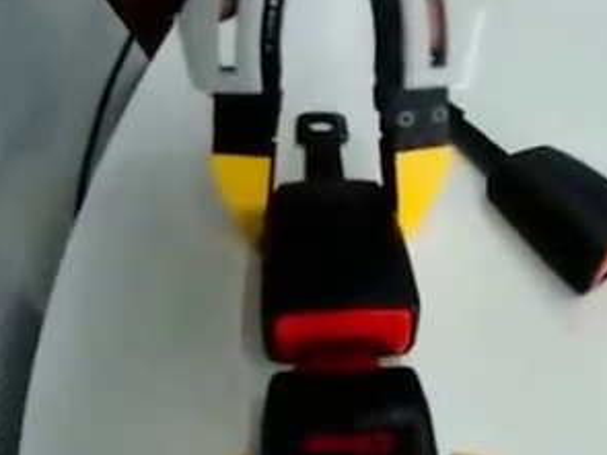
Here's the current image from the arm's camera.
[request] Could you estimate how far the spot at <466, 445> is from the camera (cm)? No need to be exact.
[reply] 12 cm
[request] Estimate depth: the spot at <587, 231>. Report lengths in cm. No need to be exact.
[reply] 15 cm
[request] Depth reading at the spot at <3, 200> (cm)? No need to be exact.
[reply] 18 cm
